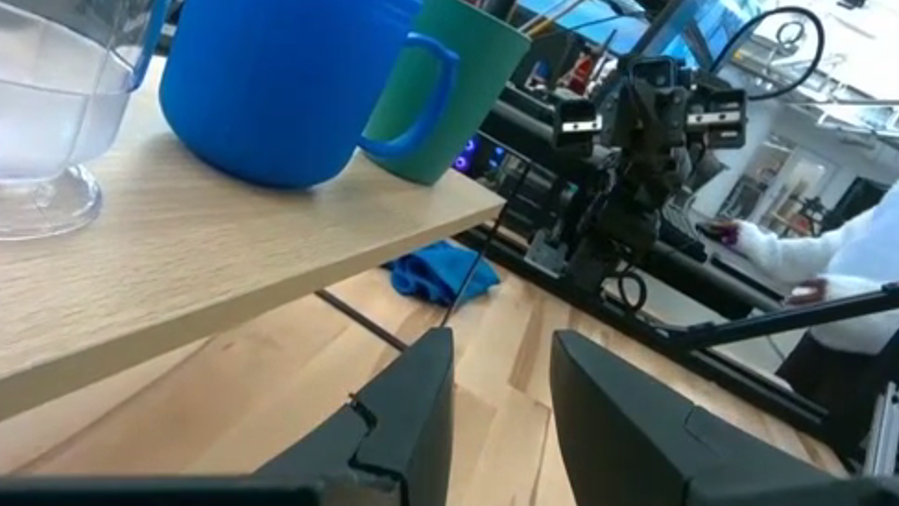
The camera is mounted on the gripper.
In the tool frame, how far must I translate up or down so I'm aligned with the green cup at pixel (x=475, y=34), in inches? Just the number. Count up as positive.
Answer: 2
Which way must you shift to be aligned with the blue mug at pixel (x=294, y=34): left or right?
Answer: left
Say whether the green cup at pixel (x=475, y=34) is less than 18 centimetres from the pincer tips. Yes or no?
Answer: no
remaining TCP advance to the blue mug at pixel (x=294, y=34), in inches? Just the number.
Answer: 5
